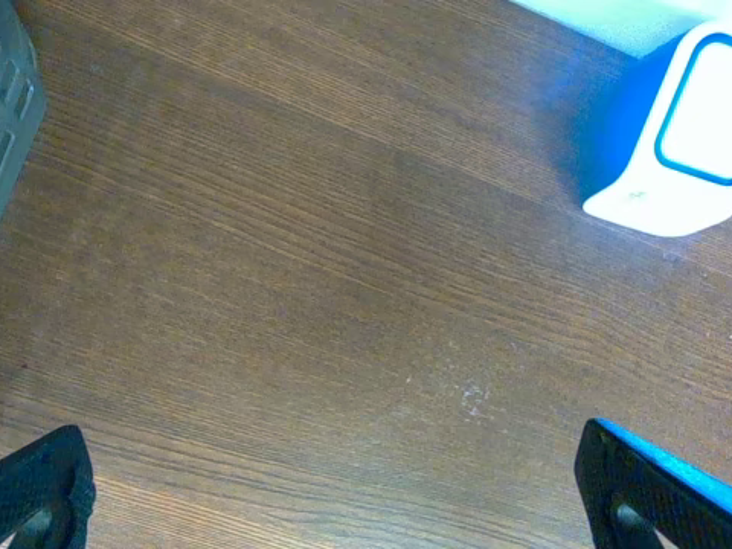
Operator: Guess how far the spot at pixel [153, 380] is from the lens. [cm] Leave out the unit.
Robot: 32.2
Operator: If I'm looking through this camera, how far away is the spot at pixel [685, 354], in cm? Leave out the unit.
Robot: 40.4
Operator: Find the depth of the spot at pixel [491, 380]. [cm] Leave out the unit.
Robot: 37.0
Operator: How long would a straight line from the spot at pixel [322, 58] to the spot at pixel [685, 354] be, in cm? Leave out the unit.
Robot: 36.5
